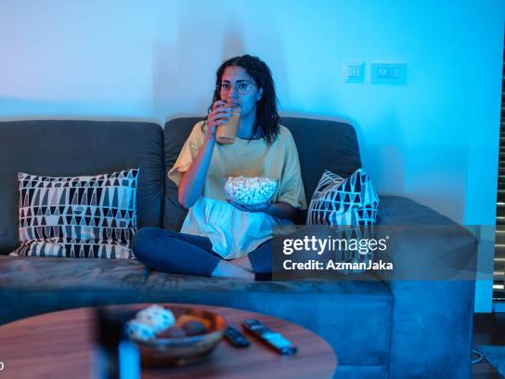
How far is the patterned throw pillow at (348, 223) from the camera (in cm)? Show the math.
Edges: (359, 168), (358, 274)
True size ≈ 33.9 cm
Size in pixels = √((359 - 358)² + (274 - 168)²) = 106 px
Focal length ≈ 570 px
Distance = focal length · true size / size in pixels = 570 · 33.9 / 106 = 182.3 cm
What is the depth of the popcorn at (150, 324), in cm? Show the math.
Edges: (128, 337), (170, 310)
True size ≈ 8.8 cm
Size in pixels = √((170 - 128)² + (337 - 310)²) = 50 px
Distance = focal length · true size / size in pixels = 570 · 8.8 / 50 = 100.3 cm
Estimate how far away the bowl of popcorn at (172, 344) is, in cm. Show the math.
Edges: (130, 337), (223, 337)
True size ≈ 15.9 cm
Size in pixels = 223 - 130 = 93 px
Distance = focal length · true size / size in pixels = 570 · 15.9 / 93 = 97.5 cm
